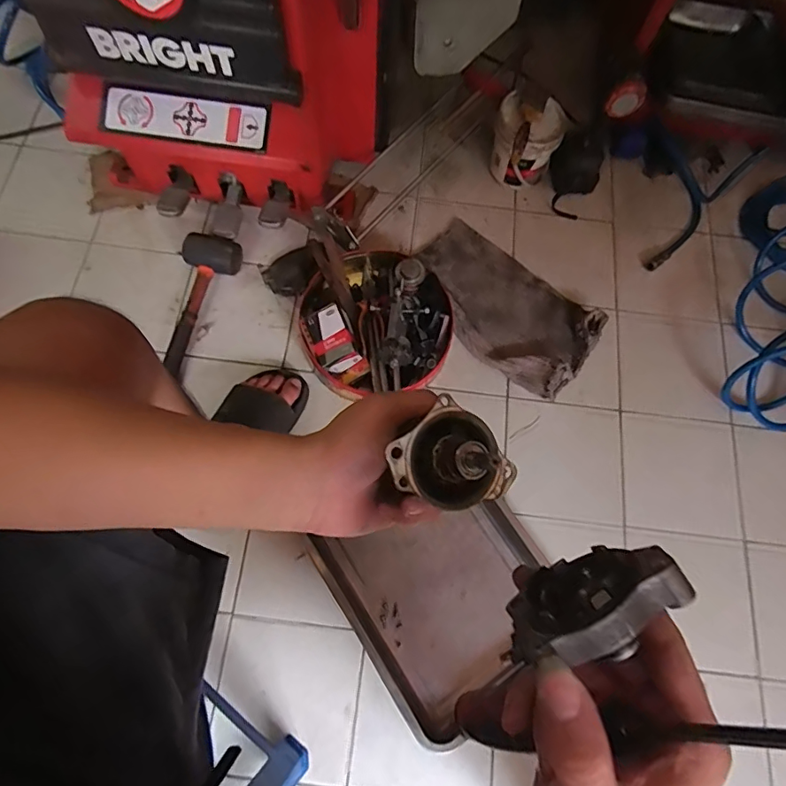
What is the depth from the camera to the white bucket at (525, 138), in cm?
98.7
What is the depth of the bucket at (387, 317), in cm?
86.8
